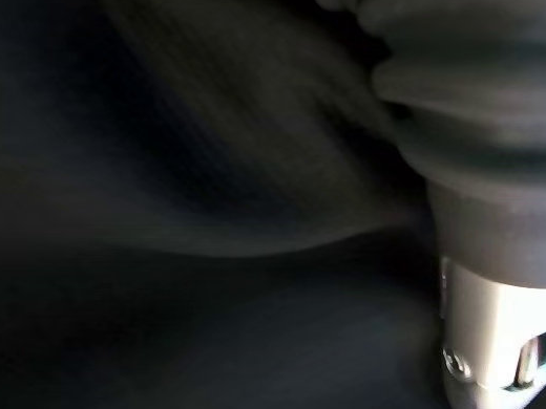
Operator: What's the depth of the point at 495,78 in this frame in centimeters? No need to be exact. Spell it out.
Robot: four centimetres
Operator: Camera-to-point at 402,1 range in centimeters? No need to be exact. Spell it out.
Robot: five centimetres
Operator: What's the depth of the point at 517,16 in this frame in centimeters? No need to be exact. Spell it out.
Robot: three centimetres
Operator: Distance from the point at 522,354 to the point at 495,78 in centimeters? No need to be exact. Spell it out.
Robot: five centimetres
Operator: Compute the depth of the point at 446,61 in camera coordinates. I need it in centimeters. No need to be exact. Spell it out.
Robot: four centimetres
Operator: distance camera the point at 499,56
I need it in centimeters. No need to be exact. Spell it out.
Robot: four centimetres
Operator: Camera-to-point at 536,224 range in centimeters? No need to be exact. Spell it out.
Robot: four centimetres
